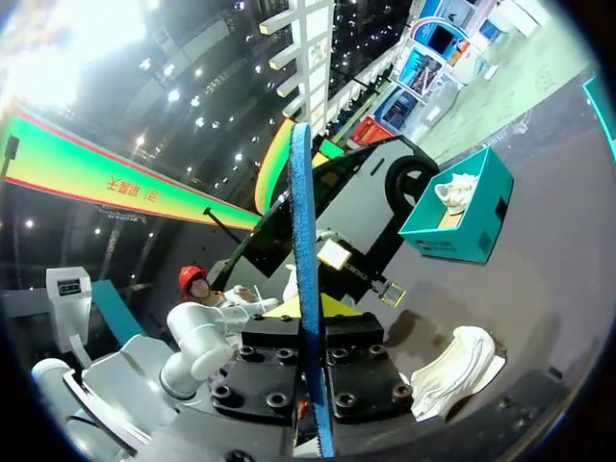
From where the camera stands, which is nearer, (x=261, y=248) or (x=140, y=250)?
(x=261, y=248)

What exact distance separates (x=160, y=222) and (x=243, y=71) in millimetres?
5571

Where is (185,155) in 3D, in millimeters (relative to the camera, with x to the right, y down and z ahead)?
(-3863, -2014, 5095)

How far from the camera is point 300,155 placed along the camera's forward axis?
0.283 feet

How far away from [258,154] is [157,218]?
4.363m

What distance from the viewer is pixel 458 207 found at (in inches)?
22.85

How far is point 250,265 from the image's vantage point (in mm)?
2723

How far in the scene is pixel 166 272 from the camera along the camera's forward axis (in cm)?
620.5

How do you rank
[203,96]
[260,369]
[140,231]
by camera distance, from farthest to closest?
[140,231] → [203,96] → [260,369]

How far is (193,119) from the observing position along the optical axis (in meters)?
4.659

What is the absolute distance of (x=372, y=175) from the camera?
2717mm

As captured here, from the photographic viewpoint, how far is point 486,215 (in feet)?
1.203

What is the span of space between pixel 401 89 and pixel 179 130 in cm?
789.9

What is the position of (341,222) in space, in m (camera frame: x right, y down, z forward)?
(0.375, 0.013, 2.670)

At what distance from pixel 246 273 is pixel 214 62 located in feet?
18.629

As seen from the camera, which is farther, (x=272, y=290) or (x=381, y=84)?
(x=381, y=84)

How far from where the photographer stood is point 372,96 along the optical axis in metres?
7.227

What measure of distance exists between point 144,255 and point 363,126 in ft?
31.237

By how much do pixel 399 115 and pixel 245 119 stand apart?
5679mm

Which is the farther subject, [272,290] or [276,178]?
[276,178]

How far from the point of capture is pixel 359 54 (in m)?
6.642

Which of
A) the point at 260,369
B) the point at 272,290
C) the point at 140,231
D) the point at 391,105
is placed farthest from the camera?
the point at 391,105

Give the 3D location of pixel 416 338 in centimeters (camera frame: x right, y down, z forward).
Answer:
(27.5, 30.9, 42.6)
